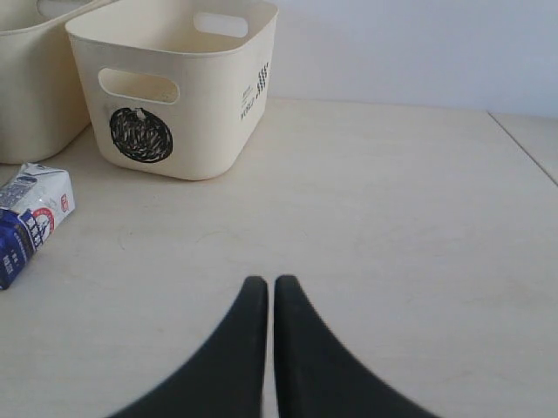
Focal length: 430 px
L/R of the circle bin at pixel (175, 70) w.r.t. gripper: left
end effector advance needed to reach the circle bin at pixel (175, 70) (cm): 29.1
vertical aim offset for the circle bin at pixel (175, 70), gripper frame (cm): up by 3.9
